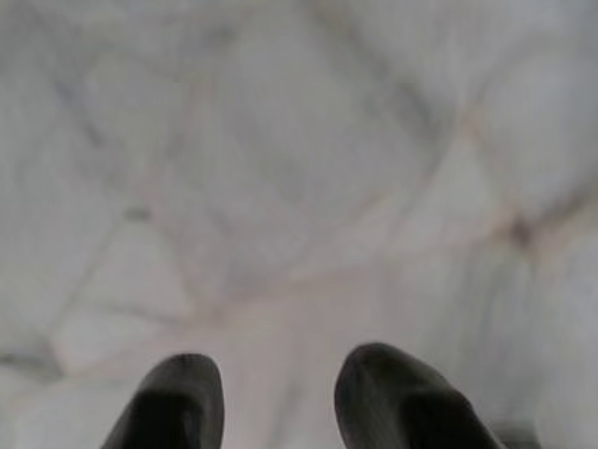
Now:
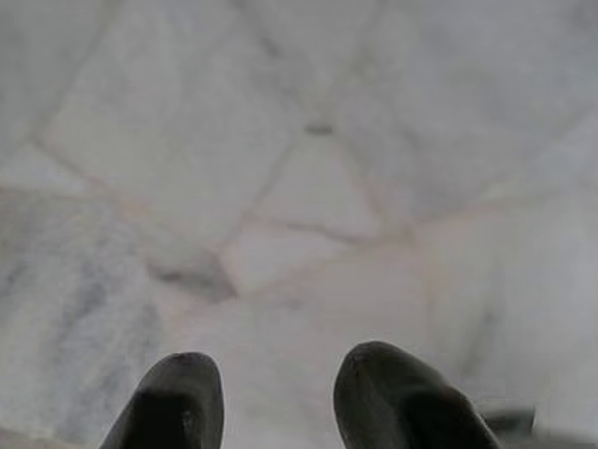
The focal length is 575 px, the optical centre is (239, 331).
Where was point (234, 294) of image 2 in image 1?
[62, 376]
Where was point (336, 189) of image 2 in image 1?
[153, 272]
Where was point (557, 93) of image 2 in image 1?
[351, 177]
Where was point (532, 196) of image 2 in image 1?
[329, 276]
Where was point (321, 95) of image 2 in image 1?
[139, 181]
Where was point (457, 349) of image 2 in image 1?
[263, 425]
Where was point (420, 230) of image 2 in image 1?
[228, 311]
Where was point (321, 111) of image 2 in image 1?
[139, 197]
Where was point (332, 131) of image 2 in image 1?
[149, 216]
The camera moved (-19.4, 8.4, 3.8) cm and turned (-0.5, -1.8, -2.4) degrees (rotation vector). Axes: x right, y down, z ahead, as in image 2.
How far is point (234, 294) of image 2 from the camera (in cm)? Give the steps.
Same point in image 1: (62, 376)
Lens distortion: small
Corrected for the turn = (62, 376) rotated by (0.5, 1.8, 2.4) degrees = (80, 364)
Disparity in x = 80 - 234 = -154 px
Pixels from centre = 80 - 239 = -159 px
Depth = (focal length * move right - pixels from centre * move ahead) / disparity = (575 * (-19.4) - (-159) * 3.8) / (-154) = (-11155 - (-604.2)) / (-154) = -10550.8 / (-154) = 68.5 cm
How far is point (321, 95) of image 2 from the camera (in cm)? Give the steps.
Same point in image 1: (139, 181)
Lens distortion: small
Corrected for the turn = (139, 181) rotated by (0.5, 1.8, 2.4) degrees = (164, 173)
Disparity in x = 164 - 321 = -157 px
Pixels from centre = 164 - 239 = -75 px
Depth = (focal length * move right - pixels from centre * move ahead) / disparity = (575 * (-19.4) - (-75) * 3.8) / (-157) = (-11155 - (-285)) / (-157) = -10870 / (-157) = 69.2 cm
